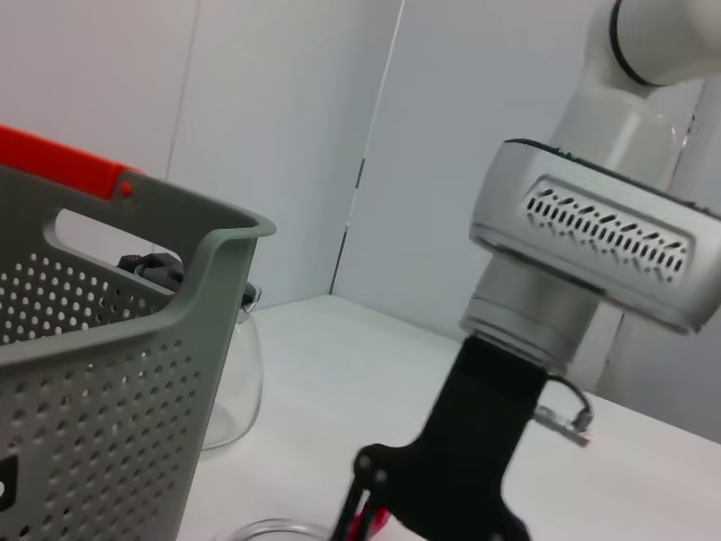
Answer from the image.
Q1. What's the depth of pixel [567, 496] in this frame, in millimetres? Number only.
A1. 585

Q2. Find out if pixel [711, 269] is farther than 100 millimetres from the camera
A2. Yes

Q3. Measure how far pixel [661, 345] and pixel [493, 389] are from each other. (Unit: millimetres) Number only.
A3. 649

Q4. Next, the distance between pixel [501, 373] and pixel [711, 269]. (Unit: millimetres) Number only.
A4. 98

